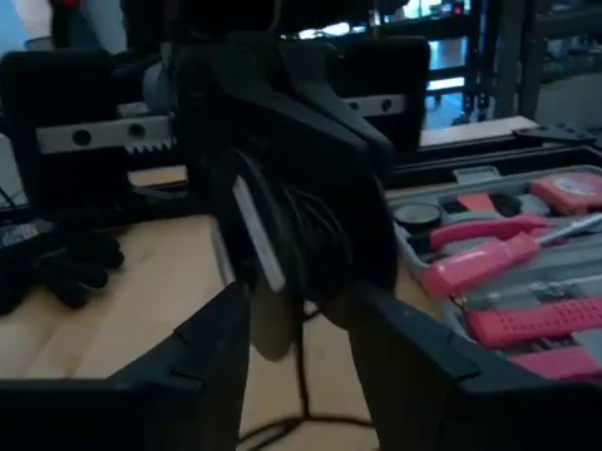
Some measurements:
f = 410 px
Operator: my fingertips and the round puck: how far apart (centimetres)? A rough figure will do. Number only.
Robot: 29
